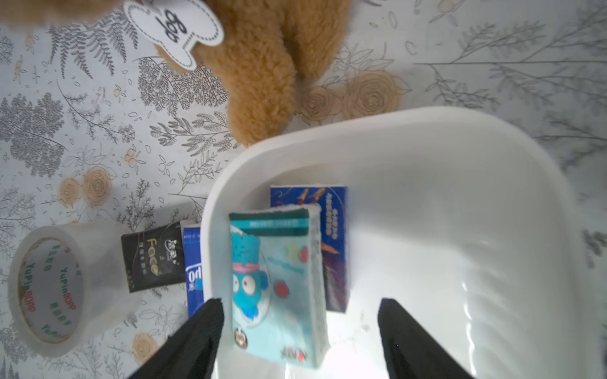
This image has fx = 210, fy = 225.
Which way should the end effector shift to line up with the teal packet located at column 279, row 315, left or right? Left
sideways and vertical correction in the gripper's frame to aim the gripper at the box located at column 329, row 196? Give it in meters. Right 0.017 m and up 0.025 m
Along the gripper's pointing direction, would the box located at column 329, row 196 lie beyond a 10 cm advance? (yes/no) No
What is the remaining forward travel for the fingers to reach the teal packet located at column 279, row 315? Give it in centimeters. 0.7 cm
